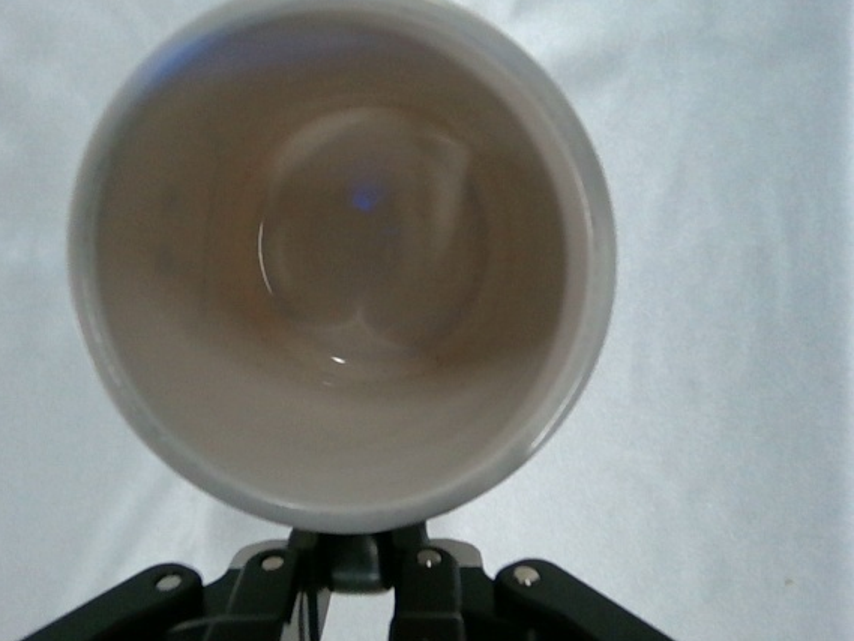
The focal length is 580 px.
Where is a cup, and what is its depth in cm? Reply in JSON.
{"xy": [342, 227], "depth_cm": 18.0}
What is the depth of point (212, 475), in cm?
10.7
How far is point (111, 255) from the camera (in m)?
0.117
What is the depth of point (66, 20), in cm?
25.2
